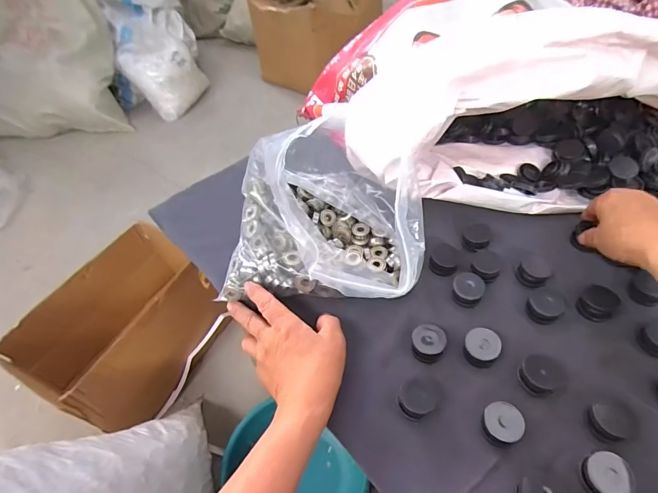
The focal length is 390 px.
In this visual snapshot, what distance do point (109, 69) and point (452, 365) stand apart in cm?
195.2

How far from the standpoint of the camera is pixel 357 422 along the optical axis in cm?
33.9

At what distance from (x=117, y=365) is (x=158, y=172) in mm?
933

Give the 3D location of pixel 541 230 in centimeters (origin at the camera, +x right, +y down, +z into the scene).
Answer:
(26.3, -1.9, 46.6)

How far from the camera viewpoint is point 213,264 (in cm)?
56.1

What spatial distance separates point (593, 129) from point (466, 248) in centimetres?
27.3

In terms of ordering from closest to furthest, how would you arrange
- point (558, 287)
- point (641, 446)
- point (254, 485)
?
point (254, 485) → point (641, 446) → point (558, 287)

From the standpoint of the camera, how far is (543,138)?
21.53 inches

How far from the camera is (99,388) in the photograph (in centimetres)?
71.8

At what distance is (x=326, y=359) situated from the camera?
0.34 metres

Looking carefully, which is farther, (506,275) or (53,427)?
(53,427)

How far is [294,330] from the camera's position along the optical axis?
1.181ft

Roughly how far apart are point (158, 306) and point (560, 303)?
0.70m

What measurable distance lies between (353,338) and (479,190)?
0.24 metres

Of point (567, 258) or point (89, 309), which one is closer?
point (567, 258)

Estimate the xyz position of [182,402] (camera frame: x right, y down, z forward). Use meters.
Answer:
(-0.323, 0.347, 0.871)

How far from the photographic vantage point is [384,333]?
39.6cm

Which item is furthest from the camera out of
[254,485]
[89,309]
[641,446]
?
[89,309]

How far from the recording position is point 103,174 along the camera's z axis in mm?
1320

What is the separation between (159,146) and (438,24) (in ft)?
4.00

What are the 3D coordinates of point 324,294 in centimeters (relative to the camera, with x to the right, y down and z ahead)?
(-0.4, 5.3, 41.8)

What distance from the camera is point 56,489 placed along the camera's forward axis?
0.49 metres

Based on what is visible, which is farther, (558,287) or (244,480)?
(558,287)
